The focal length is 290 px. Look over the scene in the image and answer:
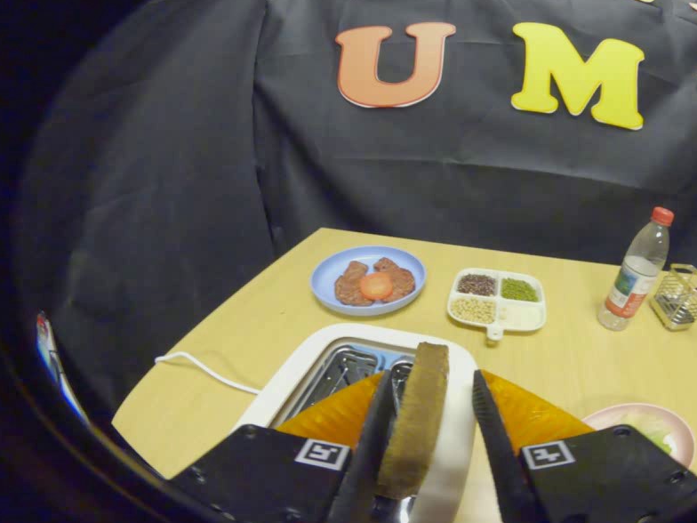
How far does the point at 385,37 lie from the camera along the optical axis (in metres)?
0.531

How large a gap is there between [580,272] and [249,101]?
99.1 cm

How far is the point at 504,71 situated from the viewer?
1.500ft

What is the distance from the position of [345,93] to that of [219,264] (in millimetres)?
624

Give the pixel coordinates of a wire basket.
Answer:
[680,297]

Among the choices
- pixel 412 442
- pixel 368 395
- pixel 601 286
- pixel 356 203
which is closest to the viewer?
pixel 412 442

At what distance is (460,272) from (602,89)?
25.11 inches

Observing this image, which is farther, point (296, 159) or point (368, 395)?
point (296, 159)

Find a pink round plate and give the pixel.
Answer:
[671, 423]

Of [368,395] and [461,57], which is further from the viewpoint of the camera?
[461,57]

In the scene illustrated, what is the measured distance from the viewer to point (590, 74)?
343mm

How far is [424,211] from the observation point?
0.705 m

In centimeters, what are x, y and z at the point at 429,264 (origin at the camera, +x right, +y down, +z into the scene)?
(16.2, 0.8, 55.8)

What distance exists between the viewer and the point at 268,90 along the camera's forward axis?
661mm

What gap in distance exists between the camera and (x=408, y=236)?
75.6cm

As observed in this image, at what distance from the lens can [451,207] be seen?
67.2 centimetres

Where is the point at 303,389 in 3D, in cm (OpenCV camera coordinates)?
(-3.1, 8.1, 14.6)

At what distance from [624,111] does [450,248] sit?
619 mm

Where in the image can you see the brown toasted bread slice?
(416, 422)

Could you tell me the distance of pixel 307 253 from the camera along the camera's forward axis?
2.116ft

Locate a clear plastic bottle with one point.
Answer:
[636, 272]
